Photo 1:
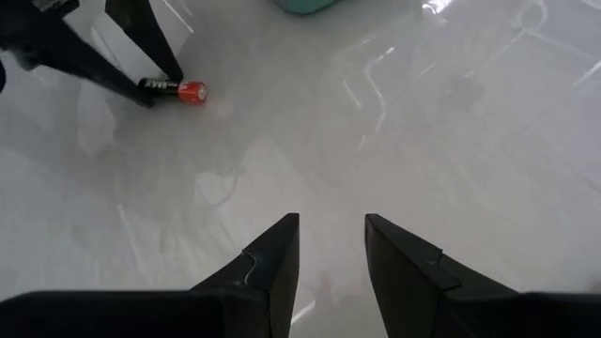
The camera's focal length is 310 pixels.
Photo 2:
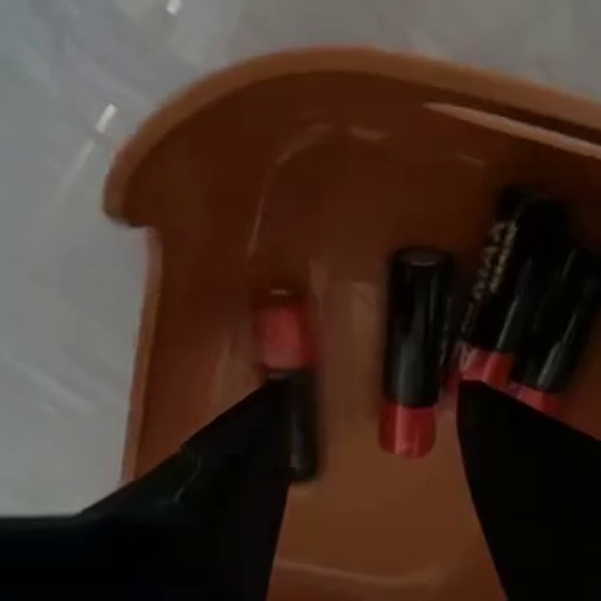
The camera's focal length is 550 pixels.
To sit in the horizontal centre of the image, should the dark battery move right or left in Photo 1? Right.
